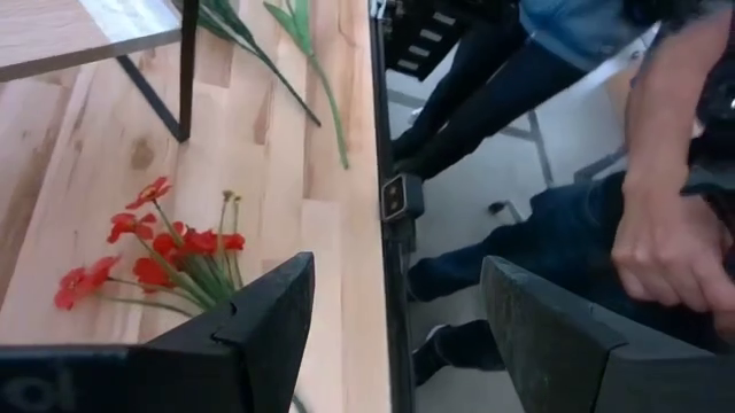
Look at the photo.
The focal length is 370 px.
If a loop walks image rows from top to bottom, which of the orange bloom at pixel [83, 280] or the orange flower at pixel [154, 191] does it hit first? Return JSON.
=> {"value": "the orange flower"}
If the image centre were the origin and the x-axis pointed right, would the orange bloom's x value be positive or negative? Return JSON.
=> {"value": "negative"}
If this photo were mirrored left to right, would the orange bloom end up on the left half? Return JSON.
=> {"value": "no"}
A scan reads the image's pixels row by row starting from the bottom. Which does it reach first, the orange bloom or the orange flower at pixel [154, 191]? Return JSON.
=> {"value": "the orange bloom"}
Is the strip of image to the left of the orange flower at pixel [154, 191] wider than the strip to its right? Return JSON.
=> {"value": "no"}
